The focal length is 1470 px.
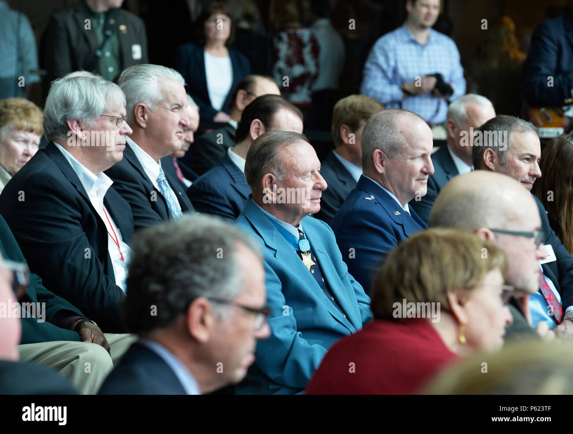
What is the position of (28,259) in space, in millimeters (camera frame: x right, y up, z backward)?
(-1037, -171, -5914)

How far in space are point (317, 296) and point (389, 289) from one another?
2.07 meters

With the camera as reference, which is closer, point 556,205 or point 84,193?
point 84,193

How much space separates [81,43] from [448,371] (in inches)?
343

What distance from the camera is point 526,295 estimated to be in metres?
5.01

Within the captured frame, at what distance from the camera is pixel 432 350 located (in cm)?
350

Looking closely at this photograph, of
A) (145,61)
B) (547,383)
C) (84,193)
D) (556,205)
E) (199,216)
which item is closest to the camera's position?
(547,383)

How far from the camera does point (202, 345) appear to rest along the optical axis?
312 centimetres

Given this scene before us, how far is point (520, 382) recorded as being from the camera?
2.27m

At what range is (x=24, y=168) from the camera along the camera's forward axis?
6.15 meters

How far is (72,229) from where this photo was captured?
5910 mm

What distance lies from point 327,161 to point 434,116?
242 centimetres

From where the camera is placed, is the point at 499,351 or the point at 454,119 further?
the point at 454,119

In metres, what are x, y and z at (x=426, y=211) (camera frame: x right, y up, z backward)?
(0.84, 0.03, -8.82)

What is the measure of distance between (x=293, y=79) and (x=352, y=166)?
479cm

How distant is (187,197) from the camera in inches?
312

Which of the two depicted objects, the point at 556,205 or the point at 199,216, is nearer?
the point at 199,216

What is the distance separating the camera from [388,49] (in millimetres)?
12039

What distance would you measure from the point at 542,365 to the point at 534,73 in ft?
31.9

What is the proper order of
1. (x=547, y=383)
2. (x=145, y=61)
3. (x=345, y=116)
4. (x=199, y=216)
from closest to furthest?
(x=547, y=383)
(x=199, y=216)
(x=345, y=116)
(x=145, y=61)

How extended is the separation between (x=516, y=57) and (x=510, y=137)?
7431 mm

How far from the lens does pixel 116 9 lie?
11.2m

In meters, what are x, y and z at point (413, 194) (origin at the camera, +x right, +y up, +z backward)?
(0.63, 0.11, -7.30)
